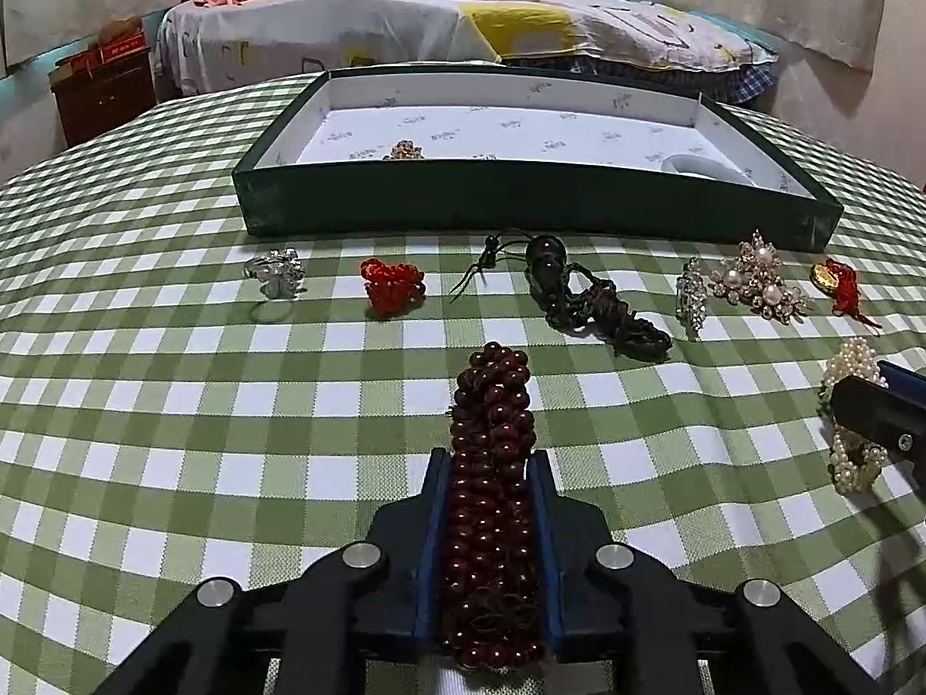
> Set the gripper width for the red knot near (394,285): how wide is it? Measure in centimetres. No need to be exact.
Around 2 centimetres across.
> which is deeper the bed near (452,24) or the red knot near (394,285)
That's the bed.
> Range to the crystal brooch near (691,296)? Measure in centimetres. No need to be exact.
I'd say 19 centimetres.
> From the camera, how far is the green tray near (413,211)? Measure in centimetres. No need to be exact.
Approximately 21 centimetres.
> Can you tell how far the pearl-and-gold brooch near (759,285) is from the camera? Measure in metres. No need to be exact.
Roughly 0.19 metres.
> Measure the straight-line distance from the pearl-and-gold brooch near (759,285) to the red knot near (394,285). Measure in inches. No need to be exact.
approx 6 inches
